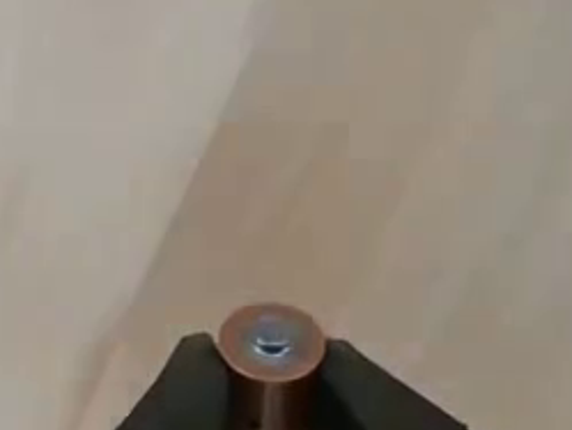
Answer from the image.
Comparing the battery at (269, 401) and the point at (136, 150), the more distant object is the point at (136, 150).
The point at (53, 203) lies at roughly 17.5 cm from the camera.
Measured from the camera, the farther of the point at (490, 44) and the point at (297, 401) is the point at (490, 44).
